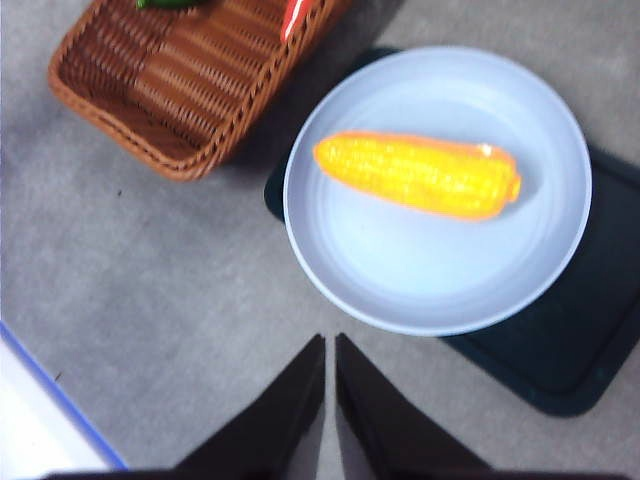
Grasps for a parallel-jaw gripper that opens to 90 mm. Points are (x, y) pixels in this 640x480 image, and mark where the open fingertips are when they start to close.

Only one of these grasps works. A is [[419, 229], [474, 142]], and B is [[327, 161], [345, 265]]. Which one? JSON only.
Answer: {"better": "A", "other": "finger_hits_object"}

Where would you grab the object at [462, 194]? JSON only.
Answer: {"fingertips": [[397, 222], [423, 135]]}

